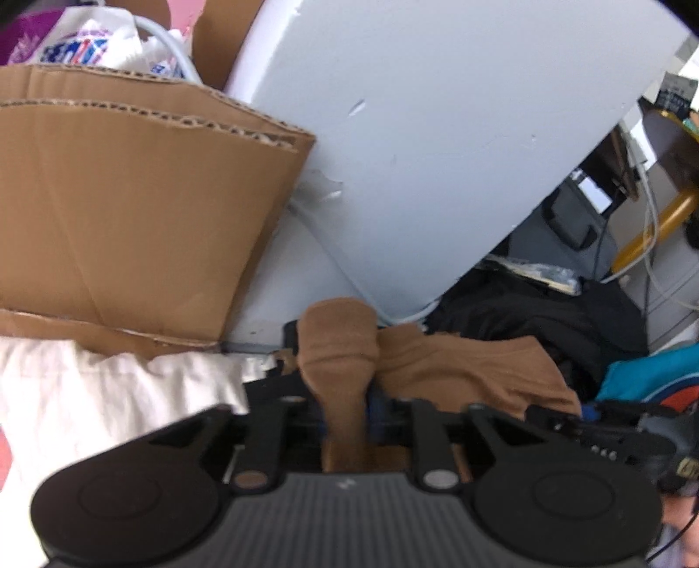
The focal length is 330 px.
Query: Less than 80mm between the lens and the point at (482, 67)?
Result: No.
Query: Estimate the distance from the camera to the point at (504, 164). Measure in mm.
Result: Around 175mm.
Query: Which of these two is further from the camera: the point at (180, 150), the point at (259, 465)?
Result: The point at (180, 150).
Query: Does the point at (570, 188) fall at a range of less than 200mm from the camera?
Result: No.
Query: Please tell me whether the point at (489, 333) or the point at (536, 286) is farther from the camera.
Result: The point at (536, 286).
